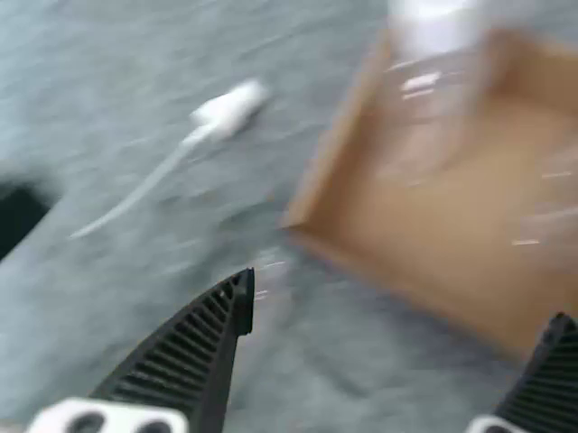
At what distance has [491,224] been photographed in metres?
0.258

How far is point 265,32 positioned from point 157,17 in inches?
3.59

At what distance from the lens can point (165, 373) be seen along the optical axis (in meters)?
0.092

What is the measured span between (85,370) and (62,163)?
148 millimetres

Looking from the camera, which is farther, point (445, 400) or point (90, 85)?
point (90, 85)

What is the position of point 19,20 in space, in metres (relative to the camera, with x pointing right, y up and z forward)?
(-0.239, 0.170, 0.347)

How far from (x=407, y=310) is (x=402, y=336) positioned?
16mm

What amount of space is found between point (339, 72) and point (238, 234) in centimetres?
13.7

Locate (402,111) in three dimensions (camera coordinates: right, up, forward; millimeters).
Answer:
(72, 73, 281)

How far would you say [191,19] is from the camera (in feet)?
1.061

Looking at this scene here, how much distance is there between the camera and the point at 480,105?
27.8 cm

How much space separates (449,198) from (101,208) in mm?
237

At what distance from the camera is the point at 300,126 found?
0.285 m

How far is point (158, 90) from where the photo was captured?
1.011 ft

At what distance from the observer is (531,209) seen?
0.843 feet

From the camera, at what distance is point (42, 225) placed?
0.289m

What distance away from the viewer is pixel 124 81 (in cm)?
31.5

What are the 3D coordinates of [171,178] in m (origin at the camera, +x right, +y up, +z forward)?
(-0.089, 0.028, 0.287)

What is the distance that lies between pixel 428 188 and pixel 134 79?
0.233 metres
